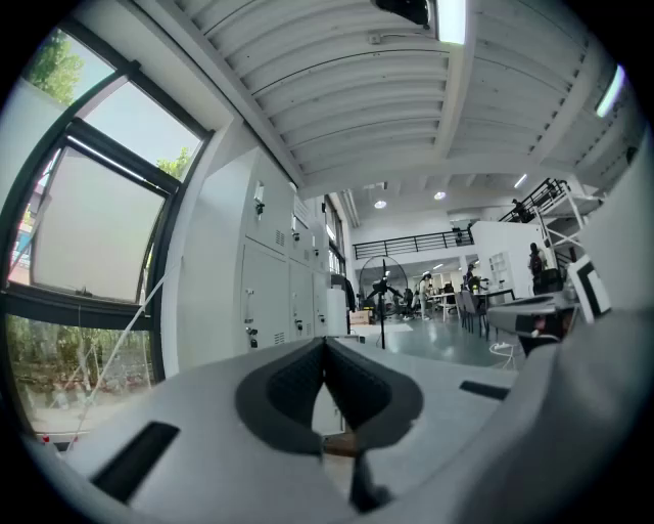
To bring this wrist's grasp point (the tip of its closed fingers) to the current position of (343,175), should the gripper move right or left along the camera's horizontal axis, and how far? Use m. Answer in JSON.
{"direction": "right", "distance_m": 0.231}

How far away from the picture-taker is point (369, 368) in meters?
0.064

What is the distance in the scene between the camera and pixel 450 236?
5375 millimetres

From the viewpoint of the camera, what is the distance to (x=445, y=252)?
521.7 centimetres

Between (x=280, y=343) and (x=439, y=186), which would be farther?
(x=439, y=186)

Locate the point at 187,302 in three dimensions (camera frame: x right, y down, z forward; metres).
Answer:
(-0.555, 0.168, 0.487)

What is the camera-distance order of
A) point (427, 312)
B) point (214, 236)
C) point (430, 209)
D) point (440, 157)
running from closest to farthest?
point (214, 236) → point (440, 157) → point (427, 312) → point (430, 209)

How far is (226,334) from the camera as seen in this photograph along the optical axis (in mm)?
381

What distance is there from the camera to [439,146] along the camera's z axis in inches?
50.49

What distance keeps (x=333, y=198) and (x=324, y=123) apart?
4.166 metres

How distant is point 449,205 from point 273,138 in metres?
7.022

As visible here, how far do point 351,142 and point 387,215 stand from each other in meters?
5.445

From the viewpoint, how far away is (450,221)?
5386mm

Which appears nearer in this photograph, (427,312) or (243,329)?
(243,329)

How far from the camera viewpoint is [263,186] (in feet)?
1.935

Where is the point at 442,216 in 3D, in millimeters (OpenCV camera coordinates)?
(5022, -1892, 5497)

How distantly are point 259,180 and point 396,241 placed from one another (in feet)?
21.599

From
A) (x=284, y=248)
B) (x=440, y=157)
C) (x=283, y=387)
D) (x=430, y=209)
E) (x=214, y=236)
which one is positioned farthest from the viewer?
(x=430, y=209)

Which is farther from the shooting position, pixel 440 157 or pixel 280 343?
pixel 440 157

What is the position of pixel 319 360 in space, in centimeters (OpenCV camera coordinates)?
(-0.4, 6.9, 9.5)

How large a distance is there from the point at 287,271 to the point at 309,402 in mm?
654

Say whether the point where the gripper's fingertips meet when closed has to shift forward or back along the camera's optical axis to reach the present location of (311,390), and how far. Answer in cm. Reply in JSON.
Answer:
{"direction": "back", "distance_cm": 2.7}

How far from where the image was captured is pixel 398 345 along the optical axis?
245.3cm

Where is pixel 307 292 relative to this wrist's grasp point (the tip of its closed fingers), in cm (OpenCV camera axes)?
(-11.3, 13.0, 77.2)

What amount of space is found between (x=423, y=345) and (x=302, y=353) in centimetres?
310.5

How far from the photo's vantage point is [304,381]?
0.252 ft

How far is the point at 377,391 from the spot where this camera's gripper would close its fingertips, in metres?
0.058
